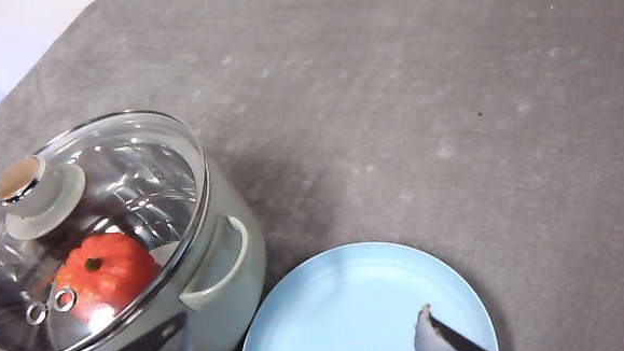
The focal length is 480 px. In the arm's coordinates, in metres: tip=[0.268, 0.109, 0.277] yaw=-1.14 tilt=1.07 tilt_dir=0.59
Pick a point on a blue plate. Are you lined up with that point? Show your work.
Blue plate: pixel (364, 350)
Where the gripper would land if it went straight down: below the image
Offset right in the image ≈ -0.018 m
Offset up in the image ≈ 0.109 m
Image right, in the arm's axes = (cos(yaw), sin(yaw)) = (cos(-1.14), sin(-1.14)) = (0.418, -0.909)
Image up, in the arm's axes = (-sin(yaw), cos(yaw)) = (0.909, 0.418)
Move = offset right × image right + offset up × image up = -0.018 × (0.418, -0.909) + 0.109 × (0.909, 0.418) = (0.092, 0.062) m
Goal = tip + move = (0.268, 0.109) + (0.092, 0.062) = (0.360, 0.171) m
Length of the move = √(0.092² + 0.062²) = 0.111 m
Lined up (within 0.02 m)? 0.111 ≥ 0.02, so no
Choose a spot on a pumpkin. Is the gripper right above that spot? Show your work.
Pumpkin: pixel (106, 271)
Where the gripper would land if it went straight down: below the image
Offset right in the image ≈ -0.211 m
Offset up in the image ≈ 0.158 m
Image right, in the arm's axes = (cos(yaw), sin(yaw)) = (cos(-1.14), sin(-1.14)) = (0.418, -0.909)
Image up, in the arm's axes = (-sin(yaw), cos(yaw)) = (0.909, 0.418)
Move = offset right × image right + offset up × image up = -0.211 × (0.418, -0.909) + 0.158 × (0.909, 0.418) = (0.055, 0.258) m
Goal = tip + move = (0.268, 0.109) + (0.055, 0.258) = (0.323, 0.367) m
Length of the move = √(0.055² + 0.258²) = 0.264 m
Lined up (within 0.02 m)? 0.264 ≥ 0.02, so no
